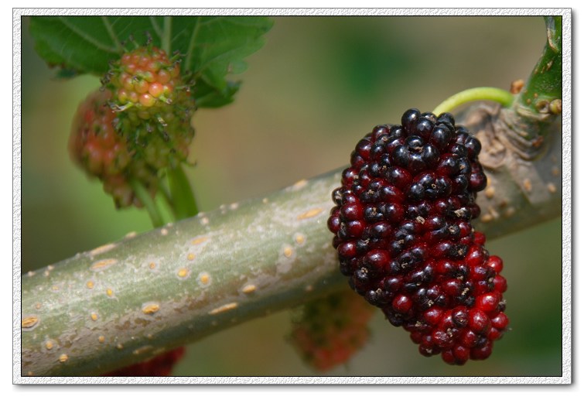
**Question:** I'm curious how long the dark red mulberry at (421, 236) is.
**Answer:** Roughly 23 mm.

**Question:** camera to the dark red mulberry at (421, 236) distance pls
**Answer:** Roughly 94 mm.

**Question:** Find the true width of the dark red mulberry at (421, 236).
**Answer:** Roughly 14 mm.

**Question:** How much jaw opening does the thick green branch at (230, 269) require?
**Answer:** Roughly 12 mm.

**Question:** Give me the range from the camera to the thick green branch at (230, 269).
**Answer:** Roughly 106 mm.

